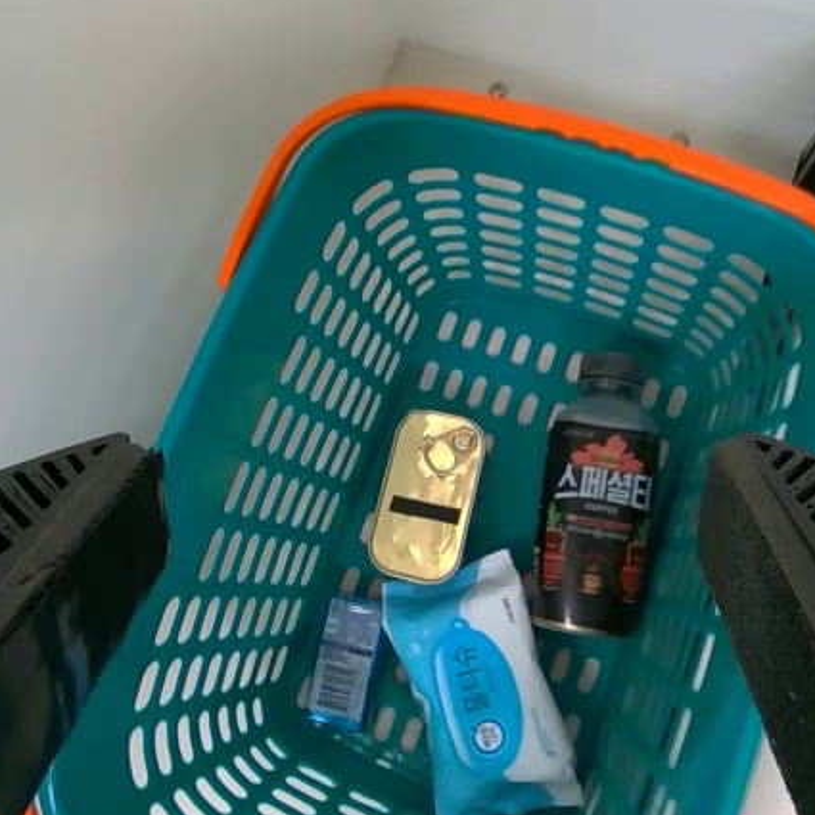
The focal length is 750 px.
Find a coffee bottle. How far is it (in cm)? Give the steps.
Pixel: (601, 516)
Opposite edges: (587, 633), (612, 354)
Apparent size = sqrt((612 - 587)^2 + (633 - 354)^2) = 280 px
Physical size ≈ 16.1 cm
Distance from the camera = focal length * physical size / apparent size = 750 * 16.1 / 280 = 43.1 cm
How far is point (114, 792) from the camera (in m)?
0.31
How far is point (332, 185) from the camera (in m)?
0.36
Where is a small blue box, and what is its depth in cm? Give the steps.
Pixel: (344, 662)
Opposite edges: (332, 725), (361, 601)
Apparent size = sqrt((361 - 332)^2 + (725 - 601)^2) = 127 px
Physical size ≈ 7.4 cm
Distance from the camera = focal length * physical size / apparent size = 750 * 7.4 / 127 = 43.7 cm
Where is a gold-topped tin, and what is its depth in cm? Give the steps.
Pixel: (428, 497)
Opposite edges: (407, 578), (445, 412)
Apparent size = sqrt((445 - 407)^2 + (578 - 412)^2) = 170 px
Physical size ≈ 10.1 cm
Distance from the camera = focal length * physical size / apparent size = 750 * 10.1 / 170 = 44.6 cm
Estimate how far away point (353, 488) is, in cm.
47.9
